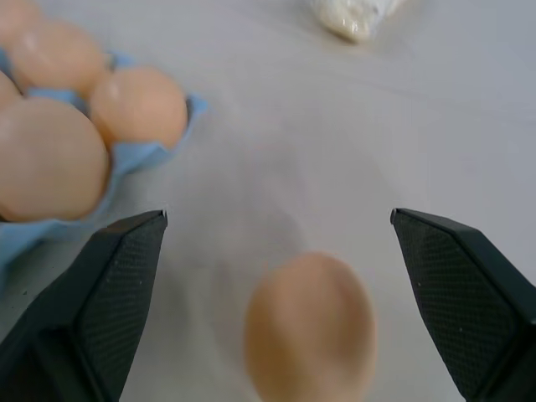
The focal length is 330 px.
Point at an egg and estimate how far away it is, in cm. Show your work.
Position in the image: (310, 334)
Endpoints: (245, 327), (375, 327)
Size in pixels = 375 − 245 = 130 px
Physical size ≈ 4.1 cm
Distance = focal length × physical size / size in pixels = 330 × 4.1 / 130 = 10.4 cm
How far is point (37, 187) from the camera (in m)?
0.111
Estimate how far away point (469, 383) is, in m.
0.067
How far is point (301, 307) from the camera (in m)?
0.104
